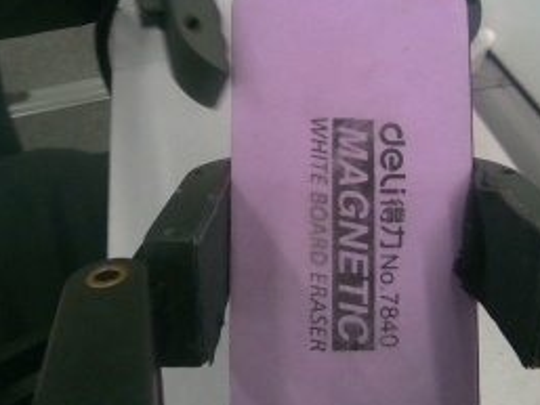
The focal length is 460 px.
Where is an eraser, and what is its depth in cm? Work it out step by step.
Location: (354, 309)
Edge pixels: (232, 194), (465, 194)
Size in pixels = 465 - 232 = 233 px
Real size: about 4.4 cm
Distance from the camera = focal length * real size / size in pixels = 460 * 4.4 / 233 = 8.7 cm
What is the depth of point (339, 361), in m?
0.082
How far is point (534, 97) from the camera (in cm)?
20.5
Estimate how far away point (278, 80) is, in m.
0.085
